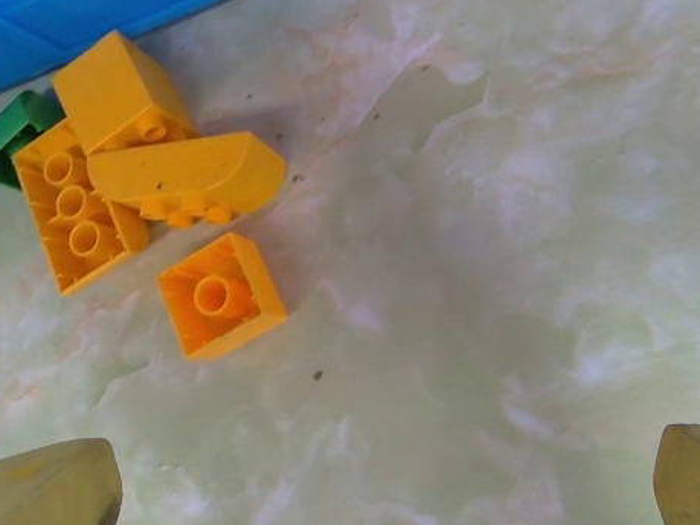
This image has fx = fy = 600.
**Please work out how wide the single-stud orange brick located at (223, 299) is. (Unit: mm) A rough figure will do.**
In reality, the single-stud orange brick located at (223, 299) is 35 mm wide.

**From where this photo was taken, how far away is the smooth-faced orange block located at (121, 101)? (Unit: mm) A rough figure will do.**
From the look of it, the smooth-faced orange block located at (121, 101) is 212 mm from the camera.

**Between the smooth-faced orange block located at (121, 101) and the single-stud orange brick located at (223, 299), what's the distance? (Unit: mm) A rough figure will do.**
Taking depth into account, the smooth-faced orange block located at (121, 101) and the single-stud orange brick located at (223, 299) are 81 mm apart.

